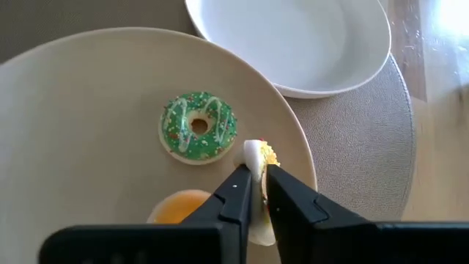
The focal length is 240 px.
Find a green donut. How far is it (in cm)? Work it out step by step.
Position in the image: (198, 126)
Edges: (160, 127), (236, 127)
Size in pixels = 236 − 160 = 76 px
Physical size ≈ 4.8 cm
Depth = focal length × physical size / size in pixels = 240 × 4.8 / 76 = 15.2 cm
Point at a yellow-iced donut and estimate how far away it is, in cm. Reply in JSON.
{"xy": [259, 158], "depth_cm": 10.3}
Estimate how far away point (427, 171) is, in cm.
20.0
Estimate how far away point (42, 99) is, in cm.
14.5
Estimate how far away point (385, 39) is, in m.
0.223
